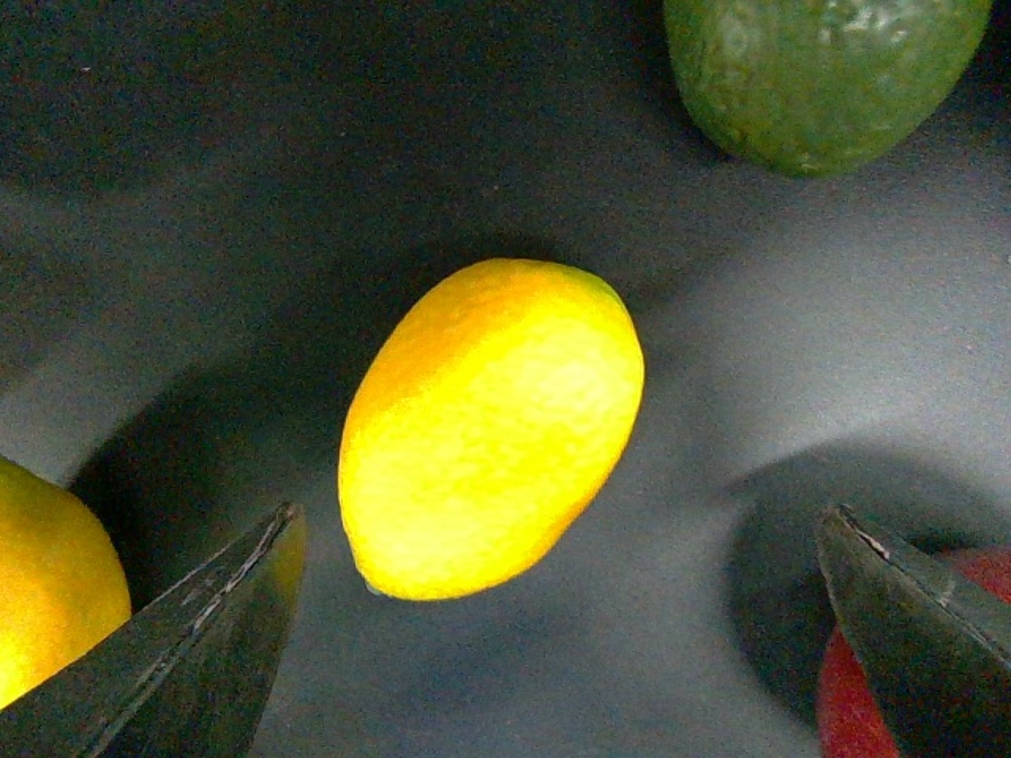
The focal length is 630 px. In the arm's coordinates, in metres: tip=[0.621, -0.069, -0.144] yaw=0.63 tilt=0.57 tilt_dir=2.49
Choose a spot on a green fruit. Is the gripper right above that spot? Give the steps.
Green fruit: pixel (823, 71)
Going straight down, the gripper lands at: (567, 503)
Offset right in the image ≈ 0.043 m
Offset up in the image ≈ 0.076 m
Image right, in the arm's axes = (cos(yaw), sin(yaw)) = (cos(0.63), sin(0.63)) = (0.808, 0.589)
Image up, in the arm's axes = (-sin(yaw), cos(yaw)) = (-0.589, 0.808)
Move = offset right * image right + offset up * image up = 0.043 * (0.808, 0.589) + 0.076 * (-0.589, 0.808) = (-0.010, 0.087) m
Target = tip + move = (0.621, -0.069) + (-0.010, 0.087) = (0.611, 0.018) m
Distance to move = sqrt((-0.010)^2 + 0.087^2) = 0.088 m
Lined up (within 0.02 m)? 0.088 >= 0.02, so no
